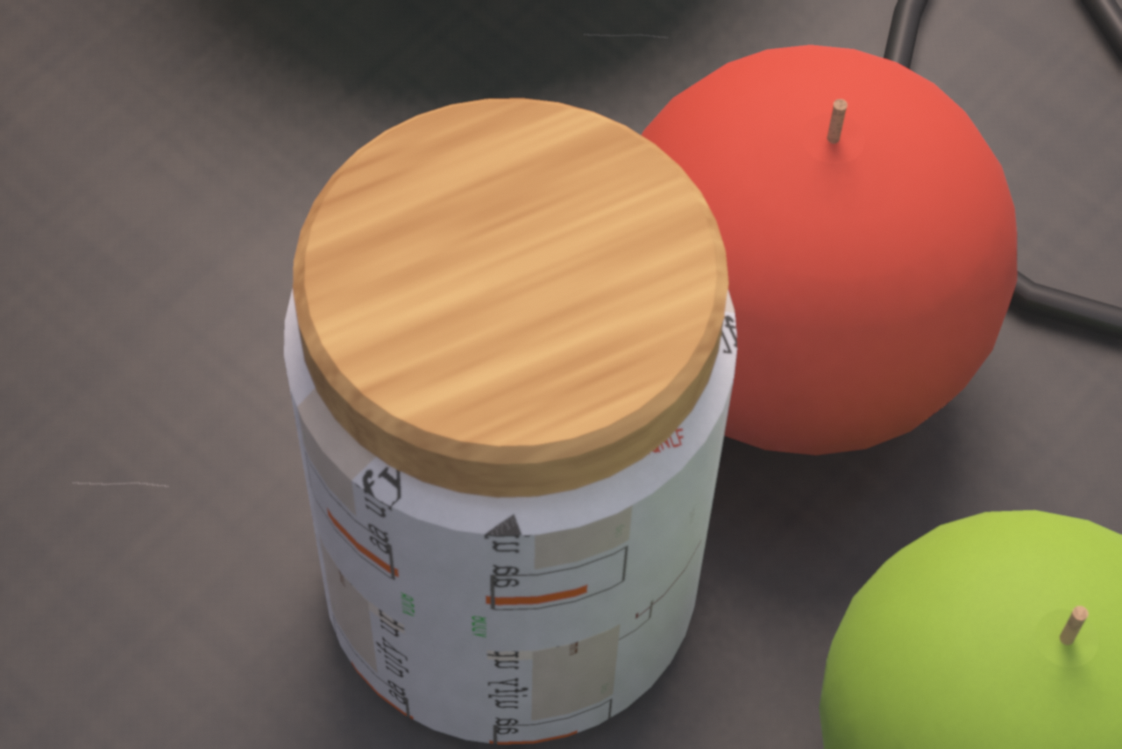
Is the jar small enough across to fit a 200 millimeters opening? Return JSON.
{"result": true}

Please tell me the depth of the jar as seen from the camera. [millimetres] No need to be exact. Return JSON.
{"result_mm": 330}

